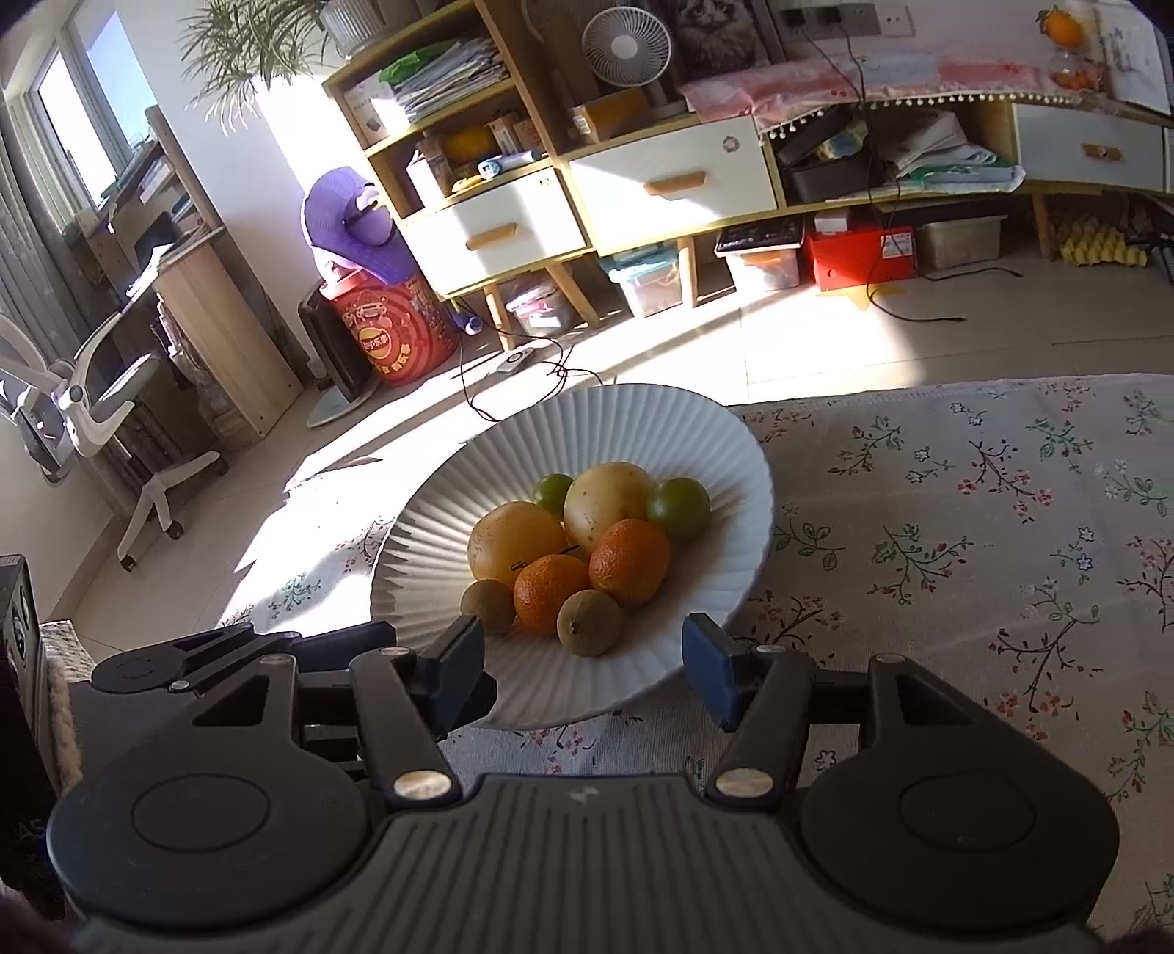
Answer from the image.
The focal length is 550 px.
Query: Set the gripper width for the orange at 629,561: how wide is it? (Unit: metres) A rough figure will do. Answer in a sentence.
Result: A grasp on the orange at 629,561 requires a jaw opening of about 0.03 metres.
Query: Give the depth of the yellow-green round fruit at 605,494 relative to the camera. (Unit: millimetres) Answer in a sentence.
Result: The yellow-green round fruit at 605,494 sits 246 millimetres from the camera.
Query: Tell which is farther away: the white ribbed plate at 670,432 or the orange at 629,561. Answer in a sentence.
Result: As for the white ribbed plate at 670,432 and the orange at 629,561, the farther away is the white ribbed plate.
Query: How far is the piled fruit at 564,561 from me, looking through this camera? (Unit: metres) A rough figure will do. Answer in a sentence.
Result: The camera sees the piled fruit at 564,561 at a depth of 0.23 metres.
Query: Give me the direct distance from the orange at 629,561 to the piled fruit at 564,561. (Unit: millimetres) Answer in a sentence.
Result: The direct distance between the orange at 629,561 and the piled fruit at 564,561 works out to 31 millimetres.
